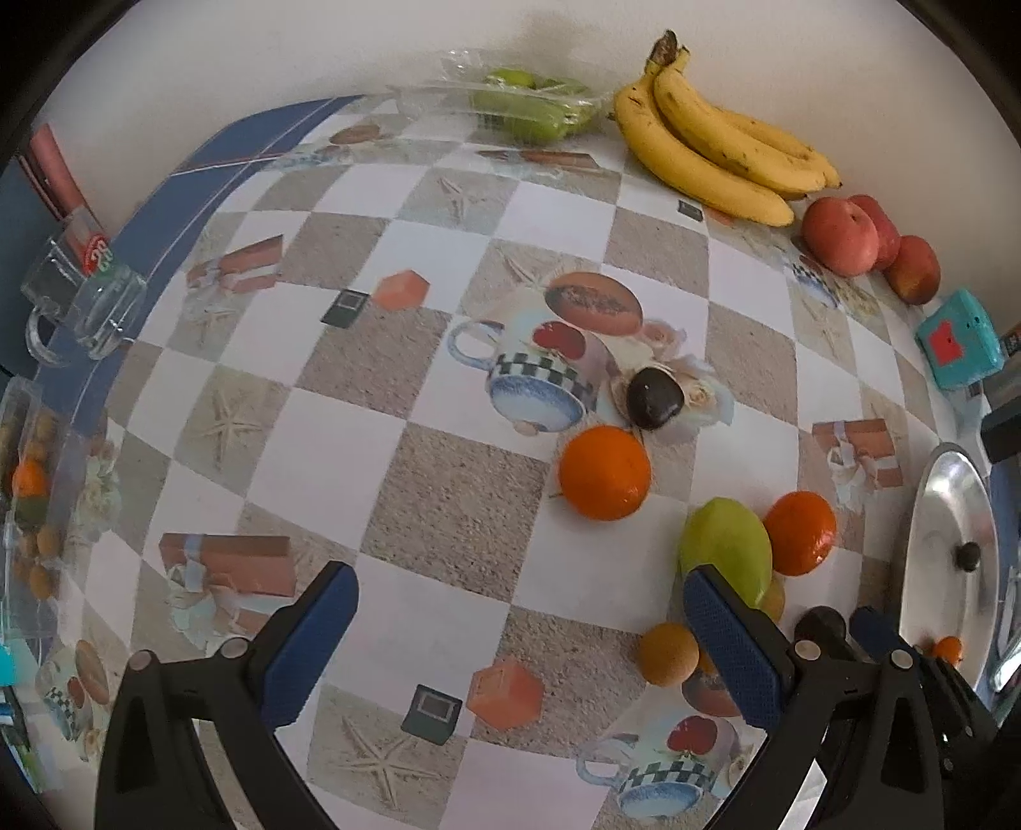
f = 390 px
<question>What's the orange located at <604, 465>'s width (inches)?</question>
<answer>approx. 1.4 inches</answer>
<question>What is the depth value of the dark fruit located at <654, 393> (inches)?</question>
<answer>approx. 6.2 inches</answer>
